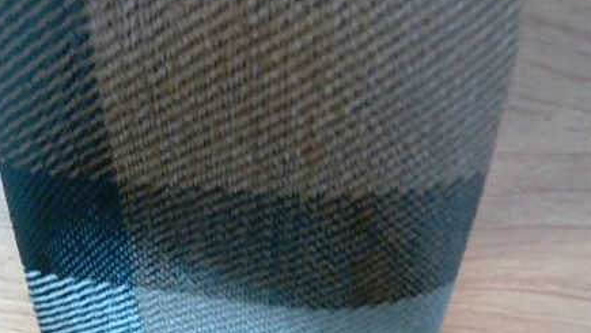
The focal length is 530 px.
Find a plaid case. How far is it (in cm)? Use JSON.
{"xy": [245, 79], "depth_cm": 5.1}
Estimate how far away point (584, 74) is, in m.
0.087
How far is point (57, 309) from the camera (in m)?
0.075
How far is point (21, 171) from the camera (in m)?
0.063
